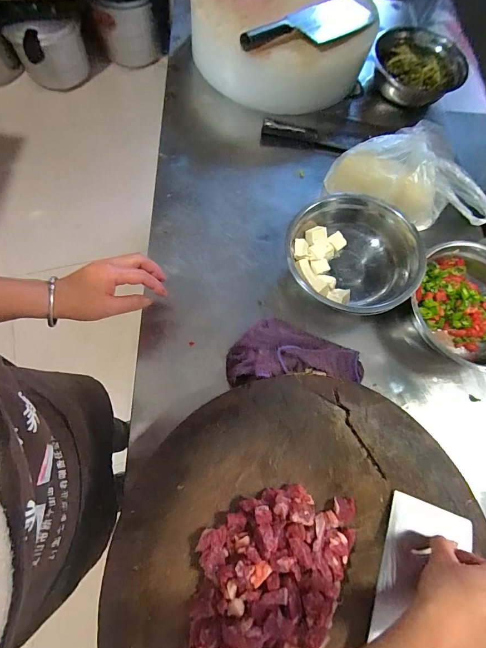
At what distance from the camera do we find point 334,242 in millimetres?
542

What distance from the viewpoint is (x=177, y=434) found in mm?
405

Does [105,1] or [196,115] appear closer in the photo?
[196,115]

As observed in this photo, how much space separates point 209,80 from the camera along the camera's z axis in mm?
629

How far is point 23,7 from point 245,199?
70.98 inches

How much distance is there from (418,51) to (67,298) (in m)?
0.871

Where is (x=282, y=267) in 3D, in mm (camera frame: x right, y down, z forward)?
(66, -96, 544)

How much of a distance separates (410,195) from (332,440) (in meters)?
0.378

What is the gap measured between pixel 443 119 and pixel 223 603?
38.19 inches

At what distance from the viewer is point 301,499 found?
388 mm

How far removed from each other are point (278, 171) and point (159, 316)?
1.242ft

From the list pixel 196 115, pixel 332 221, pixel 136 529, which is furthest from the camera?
pixel 196 115

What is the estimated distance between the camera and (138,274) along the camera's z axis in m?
0.395

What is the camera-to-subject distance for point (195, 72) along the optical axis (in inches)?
24.80

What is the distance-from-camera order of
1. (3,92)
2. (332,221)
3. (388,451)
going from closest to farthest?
(388,451) → (332,221) → (3,92)

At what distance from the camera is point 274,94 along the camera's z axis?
2.103 ft

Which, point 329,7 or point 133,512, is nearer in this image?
point 133,512

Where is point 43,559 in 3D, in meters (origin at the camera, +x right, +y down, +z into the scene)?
(-0.197, 0.231, 0.336)

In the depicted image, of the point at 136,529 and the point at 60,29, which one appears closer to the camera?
the point at 136,529

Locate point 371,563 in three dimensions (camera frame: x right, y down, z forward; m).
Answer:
(0.145, 0.270, 0.391)

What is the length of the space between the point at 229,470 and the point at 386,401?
0.715 feet

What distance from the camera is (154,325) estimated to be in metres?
0.495

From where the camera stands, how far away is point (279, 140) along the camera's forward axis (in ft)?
2.111
